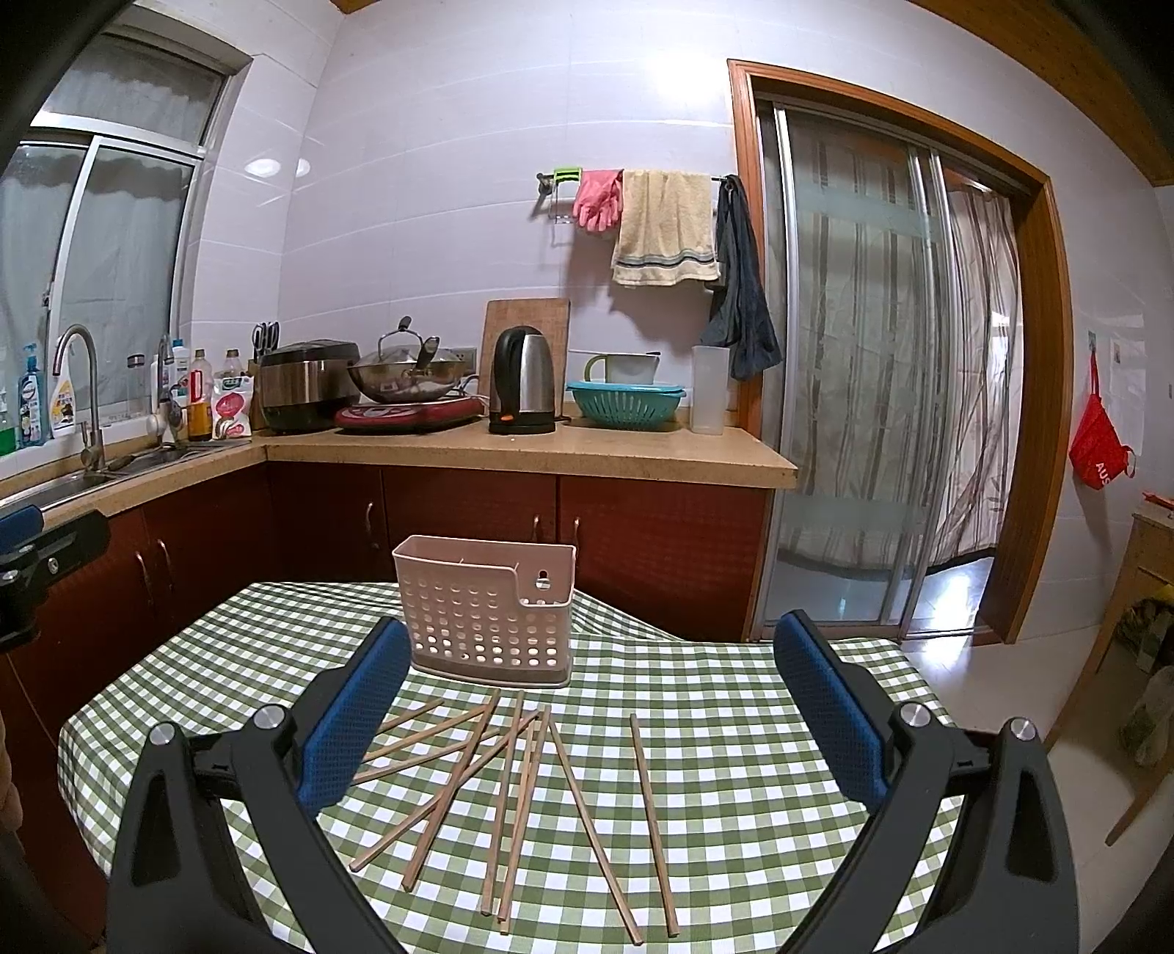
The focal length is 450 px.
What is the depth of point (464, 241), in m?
1.22
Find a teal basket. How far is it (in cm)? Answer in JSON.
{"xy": [613, 405], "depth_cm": 101.5}
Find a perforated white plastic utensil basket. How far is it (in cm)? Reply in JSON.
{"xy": [486, 607], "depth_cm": 42.4}
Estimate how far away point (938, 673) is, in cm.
123.1
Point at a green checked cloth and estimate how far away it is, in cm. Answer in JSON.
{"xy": [756, 823], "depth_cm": 27.2}
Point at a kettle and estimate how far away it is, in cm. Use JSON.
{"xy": [523, 369], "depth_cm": 89.5}
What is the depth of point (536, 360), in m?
0.91
